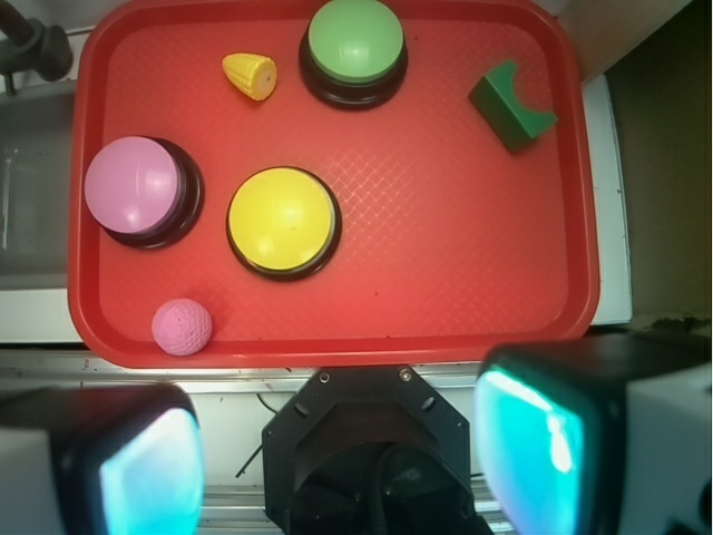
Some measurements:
1. How far into the scene is the point at (397, 47), counting from the camera?
267 mm from the camera.
2. Between the pink ball at (182, 327) and the green button at (357, 40), how far is it?
Roughly 241 mm in a straight line.
3. What distance is the corn cob at (251, 76) from the camera at?
I'd estimate 268 mm.
4. the red tray at (447, 302) vs the pink ball at (182, 327), which is further away
The red tray is deeper.
5. How far into the scene is the yellow button at (282, 220), counting from the camera?
Roughly 254 mm.
